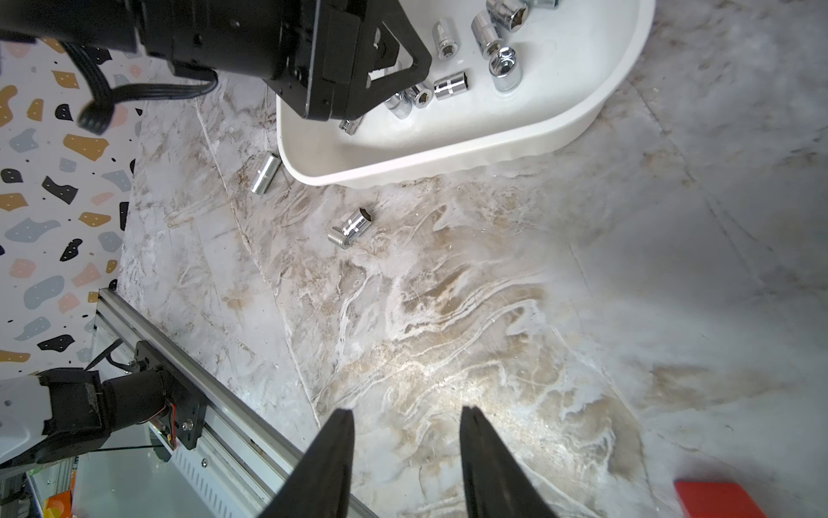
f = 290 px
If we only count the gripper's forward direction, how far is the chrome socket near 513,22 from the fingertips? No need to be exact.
About 19 cm.

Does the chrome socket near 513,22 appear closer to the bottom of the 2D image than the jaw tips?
No.

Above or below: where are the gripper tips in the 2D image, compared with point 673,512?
The gripper tips appear above point 673,512 in the 2D image.

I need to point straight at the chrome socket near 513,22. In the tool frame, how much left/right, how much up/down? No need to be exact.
Move the gripper 7 cm to the right and 13 cm up.

